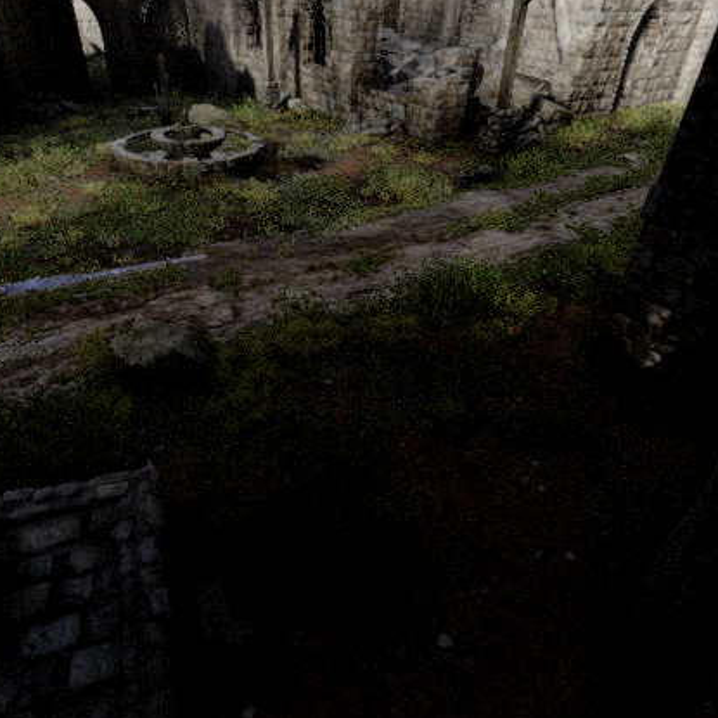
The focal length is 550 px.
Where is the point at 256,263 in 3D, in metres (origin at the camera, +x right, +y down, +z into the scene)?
(-1.96, -1.84, 10.71)

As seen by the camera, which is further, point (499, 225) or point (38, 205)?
point (38, 205)

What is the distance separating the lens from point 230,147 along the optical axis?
1642 centimetres

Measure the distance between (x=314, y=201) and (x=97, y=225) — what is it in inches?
193

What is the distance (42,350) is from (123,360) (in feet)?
4.40

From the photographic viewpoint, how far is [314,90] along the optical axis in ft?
75.3

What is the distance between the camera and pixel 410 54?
29981 millimetres

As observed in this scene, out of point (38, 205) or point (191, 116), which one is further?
point (191, 116)

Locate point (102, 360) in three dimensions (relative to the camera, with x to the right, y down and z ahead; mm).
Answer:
(-3448, 17, 7504)

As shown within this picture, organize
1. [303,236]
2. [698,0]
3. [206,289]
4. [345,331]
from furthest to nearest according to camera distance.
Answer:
[698,0]
[303,236]
[206,289]
[345,331]

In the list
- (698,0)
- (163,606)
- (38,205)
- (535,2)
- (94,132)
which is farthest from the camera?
(535,2)

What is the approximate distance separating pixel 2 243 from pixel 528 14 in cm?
2920

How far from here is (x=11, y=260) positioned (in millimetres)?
10843

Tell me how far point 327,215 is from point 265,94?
1219 cm

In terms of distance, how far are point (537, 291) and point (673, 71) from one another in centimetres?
2021

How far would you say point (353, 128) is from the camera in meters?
19.0

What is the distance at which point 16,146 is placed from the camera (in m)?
17.6

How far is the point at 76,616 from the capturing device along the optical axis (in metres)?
4.25

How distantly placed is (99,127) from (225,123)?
530 centimetres

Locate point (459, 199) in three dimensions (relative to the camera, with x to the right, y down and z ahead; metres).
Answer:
(2.48, -3.92, 13.63)

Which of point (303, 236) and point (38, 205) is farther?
point (38, 205)

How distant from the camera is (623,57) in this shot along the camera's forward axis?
70.2 feet

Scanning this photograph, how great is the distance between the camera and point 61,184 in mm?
14583
